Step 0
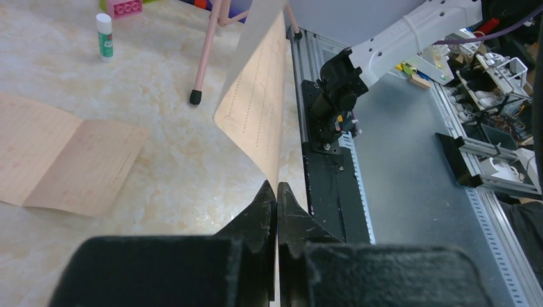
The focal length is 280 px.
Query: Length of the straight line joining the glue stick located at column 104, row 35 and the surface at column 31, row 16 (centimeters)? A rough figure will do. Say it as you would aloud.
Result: fifteen centimetres
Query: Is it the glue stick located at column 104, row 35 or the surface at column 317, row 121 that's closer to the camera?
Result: the glue stick located at column 104, row 35
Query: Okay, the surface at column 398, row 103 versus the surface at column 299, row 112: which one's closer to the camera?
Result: the surface at column 299, row 112
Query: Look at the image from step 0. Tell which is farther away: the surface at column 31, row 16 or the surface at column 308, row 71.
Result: the surface at column 308, row 71
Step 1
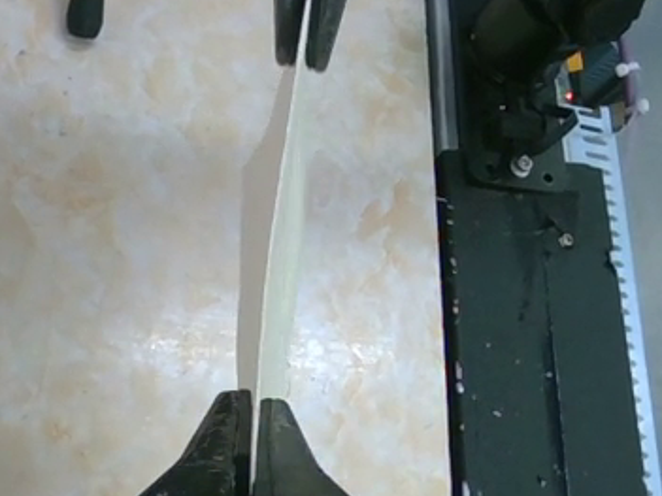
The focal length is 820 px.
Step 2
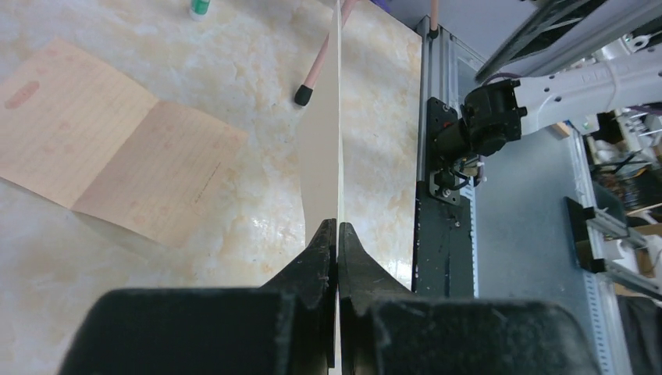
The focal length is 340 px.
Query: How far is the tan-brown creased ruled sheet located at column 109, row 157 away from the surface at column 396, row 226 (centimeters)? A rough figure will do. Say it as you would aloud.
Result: thirty-five centimetres
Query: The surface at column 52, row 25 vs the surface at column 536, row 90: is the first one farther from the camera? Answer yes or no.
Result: no
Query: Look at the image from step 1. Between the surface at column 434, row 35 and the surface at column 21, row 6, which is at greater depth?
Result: the surface at column 434, row 35
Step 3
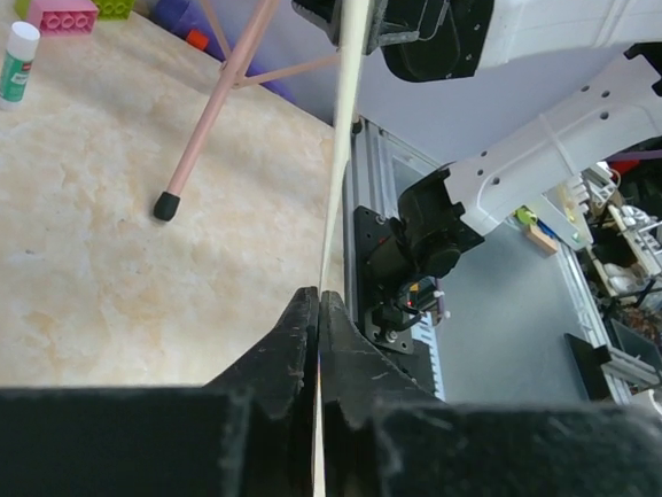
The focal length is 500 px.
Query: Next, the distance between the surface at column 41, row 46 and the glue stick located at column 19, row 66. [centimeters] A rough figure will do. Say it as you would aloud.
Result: eleven centimetres
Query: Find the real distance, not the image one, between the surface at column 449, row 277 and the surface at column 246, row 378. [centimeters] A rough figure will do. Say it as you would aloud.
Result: sixty-five centimetres
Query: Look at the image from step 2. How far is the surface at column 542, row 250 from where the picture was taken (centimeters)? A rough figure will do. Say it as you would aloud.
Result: sixty-five centimetres
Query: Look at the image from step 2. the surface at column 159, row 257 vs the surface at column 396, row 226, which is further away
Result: the surface at column 396, row 226
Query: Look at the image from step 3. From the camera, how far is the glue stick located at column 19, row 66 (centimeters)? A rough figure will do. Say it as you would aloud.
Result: thirty-nine centimetres
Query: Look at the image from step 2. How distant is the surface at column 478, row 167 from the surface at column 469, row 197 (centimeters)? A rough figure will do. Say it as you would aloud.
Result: eight centimetres
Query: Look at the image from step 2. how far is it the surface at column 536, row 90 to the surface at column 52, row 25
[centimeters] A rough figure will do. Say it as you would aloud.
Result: fifty-six centimetres
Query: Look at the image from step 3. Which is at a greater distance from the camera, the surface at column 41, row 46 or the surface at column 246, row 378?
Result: the surface at column 41, row 46
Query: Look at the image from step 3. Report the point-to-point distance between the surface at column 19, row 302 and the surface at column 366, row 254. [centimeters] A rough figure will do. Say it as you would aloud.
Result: thirty-seven centimetres
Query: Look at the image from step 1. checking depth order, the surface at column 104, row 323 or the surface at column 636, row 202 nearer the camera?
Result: the surface at column 104, row 323
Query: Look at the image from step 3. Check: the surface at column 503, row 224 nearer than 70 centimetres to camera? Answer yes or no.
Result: no
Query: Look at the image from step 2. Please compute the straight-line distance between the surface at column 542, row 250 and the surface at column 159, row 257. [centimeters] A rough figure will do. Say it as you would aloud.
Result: sixty-six centimetres
